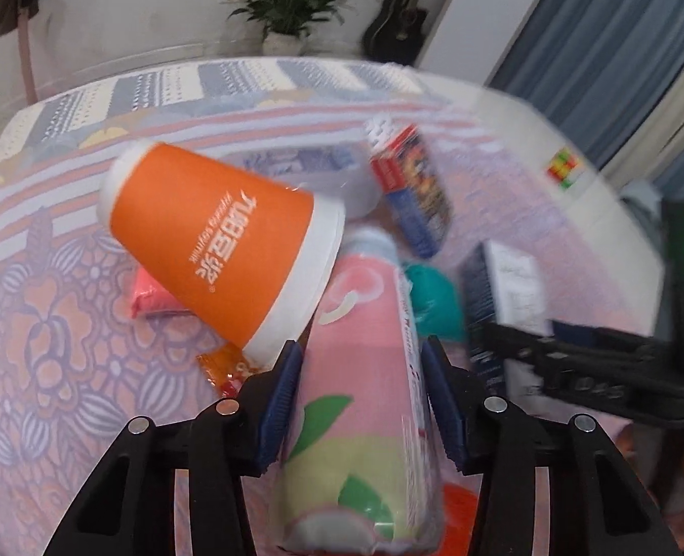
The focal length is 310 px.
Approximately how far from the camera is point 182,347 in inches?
6.07

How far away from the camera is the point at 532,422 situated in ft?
0.211

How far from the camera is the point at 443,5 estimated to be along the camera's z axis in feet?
4.090

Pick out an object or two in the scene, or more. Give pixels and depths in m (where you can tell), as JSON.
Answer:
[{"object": "pink packet", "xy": [150, 289], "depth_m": 0.141}, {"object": "red-orange bag", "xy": [460, 506]}, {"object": "orange paper cup", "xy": [216, 238], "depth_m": 0.111}, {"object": "clear plastic bottle", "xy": [313, 167]}, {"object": "pink peach-print bottle", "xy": [364, 390], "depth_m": 0.088}]

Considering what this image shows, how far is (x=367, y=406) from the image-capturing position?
0.273 feet

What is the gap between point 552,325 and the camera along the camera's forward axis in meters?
0.195

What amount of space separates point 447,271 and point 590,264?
0.909 feet

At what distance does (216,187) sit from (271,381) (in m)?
0.077

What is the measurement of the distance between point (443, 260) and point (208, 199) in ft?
0.623

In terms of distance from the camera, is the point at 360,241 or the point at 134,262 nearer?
the point at 360,241

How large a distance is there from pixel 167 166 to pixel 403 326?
0.379 ft

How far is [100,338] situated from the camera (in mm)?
137

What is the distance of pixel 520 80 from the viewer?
1.536 meters

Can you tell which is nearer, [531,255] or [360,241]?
[360,241]

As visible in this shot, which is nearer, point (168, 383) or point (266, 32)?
point (168, 383)

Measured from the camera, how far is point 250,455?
0.064m

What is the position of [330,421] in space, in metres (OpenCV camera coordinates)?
(-0.004, 0.040, 0.081)

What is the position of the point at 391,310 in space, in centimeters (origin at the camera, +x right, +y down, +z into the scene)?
(1.9, 1.2, 11.7)
